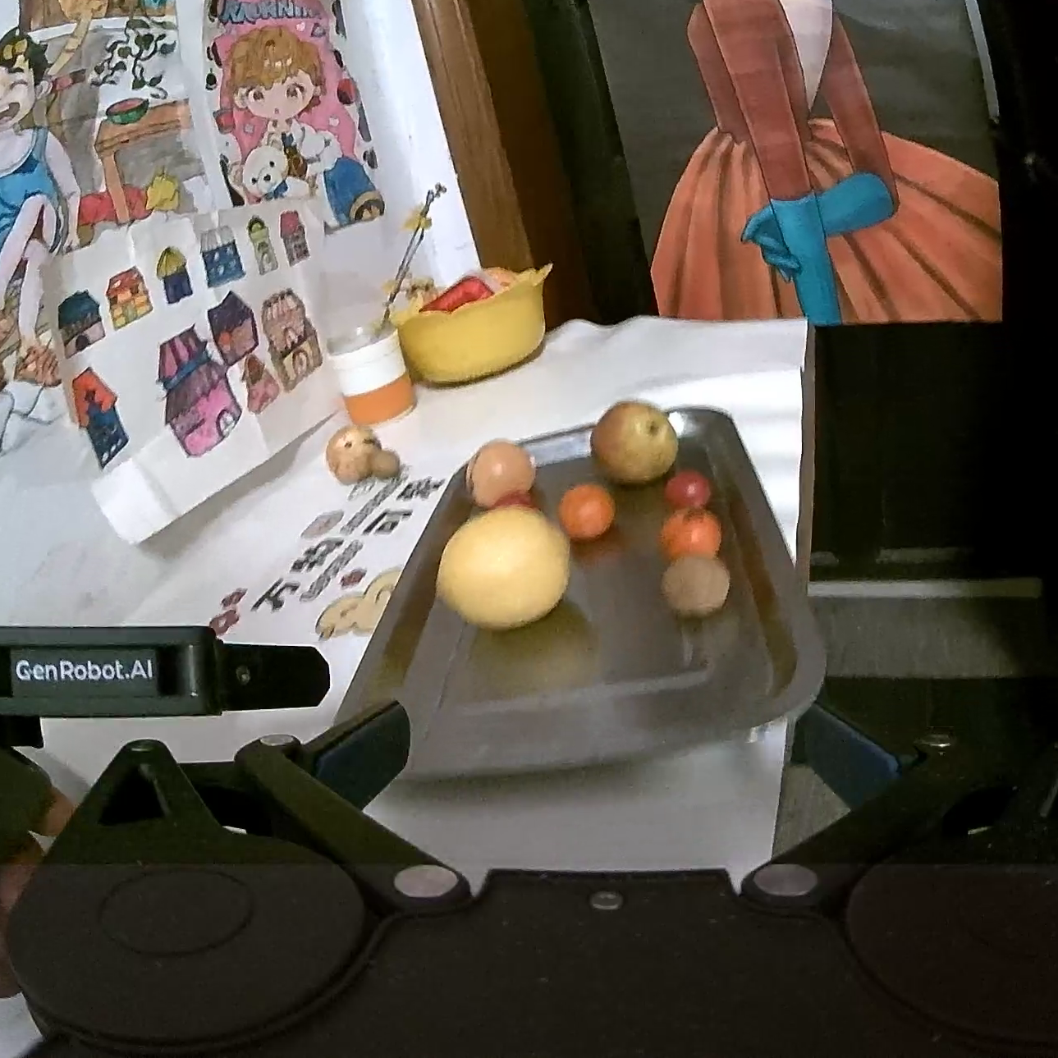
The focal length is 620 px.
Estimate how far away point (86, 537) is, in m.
0.367
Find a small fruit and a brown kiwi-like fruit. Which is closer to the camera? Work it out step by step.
Small fruit: at (583, 507), depth ≈ 34.4 cm
Brown kiwi-like fruit: at (693, 585), depth ≈ 26.4 cm
Depths: 26.4 < 34.4
Closer to the camera: brown kiwi-like fruit
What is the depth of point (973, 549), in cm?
109.5
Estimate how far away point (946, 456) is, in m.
1.002
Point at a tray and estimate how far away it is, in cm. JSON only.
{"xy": [611, 678], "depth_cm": 25.8}
